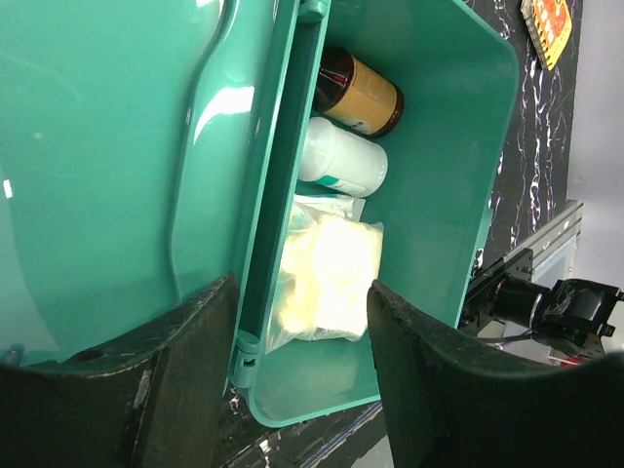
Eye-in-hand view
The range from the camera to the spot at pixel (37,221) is 4.6 inches.
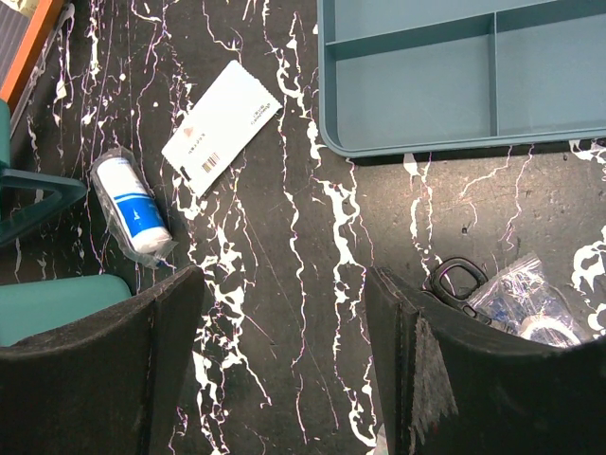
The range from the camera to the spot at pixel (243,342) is 11.8 inches.
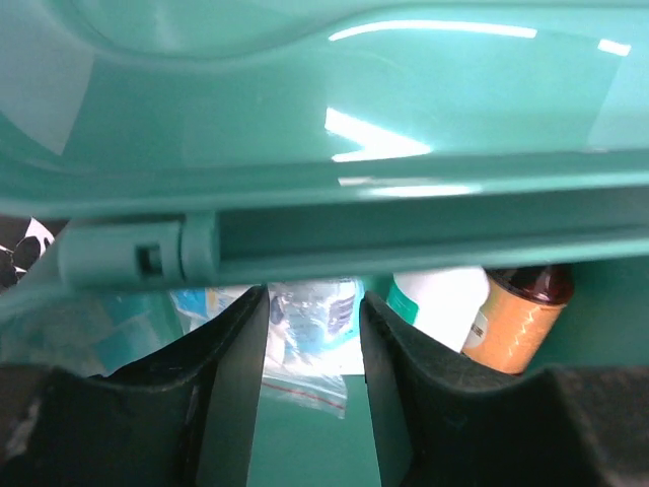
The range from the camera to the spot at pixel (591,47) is 2.7 inches.
